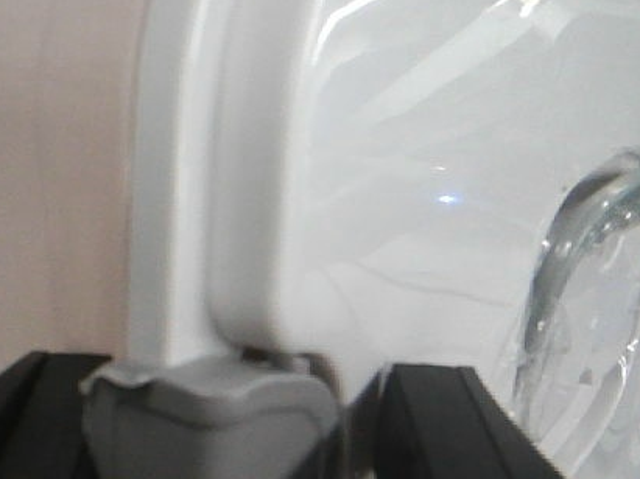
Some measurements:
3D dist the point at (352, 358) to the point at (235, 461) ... 3 centimetres
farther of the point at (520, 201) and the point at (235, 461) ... the point at (520, 201)
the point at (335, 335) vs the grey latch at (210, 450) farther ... the point at (335, 335)
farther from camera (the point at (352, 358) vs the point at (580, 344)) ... the point at (580, 344)
